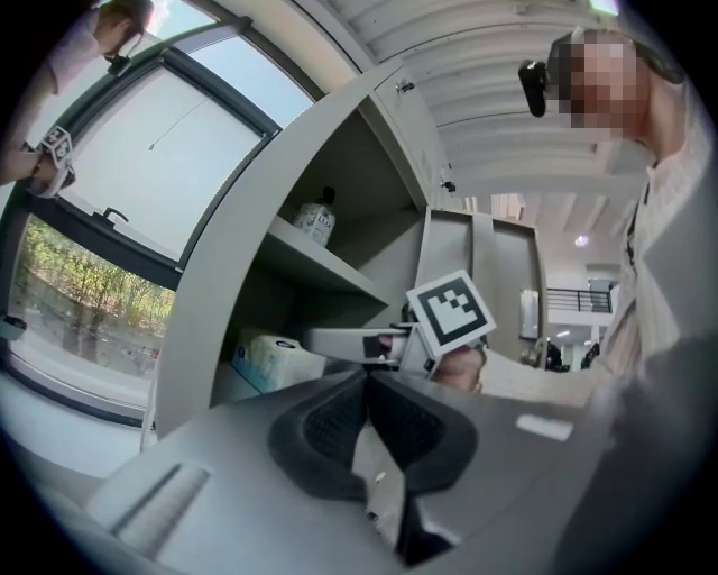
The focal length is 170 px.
Checking: how far is pixel 355,409 from my camera right now?
[A] 8.8 centimeters
[B] 62.6 centimeters
[C] 16.9 centimeters
[D] 32.6 centimeters
A
Pixel 433,322 further away than pixel 206,259?
[A] No
[B] Yes
B
Quick one: depth of pixel 357,144?
[A] 105.0 centimeters
[B] 23.6 centimeters
[C] 49.8 centimeters
B
does pixel 470,353 sit closer to the lens than pixel 352,147 does
[A] Yes
[B] No
A
How far is pixel 366,133 from me, looking through this camera?
[A] 21.2 centimeters
[B] 13.9 centimeters
[C] 32.5 centimeters
A
Calculate the distance from pixel 355,409 to pixel 352,147.
[A] 9.0 centimeters
[B] 35.2 centimeters
[C] 17.8 centimeters
B
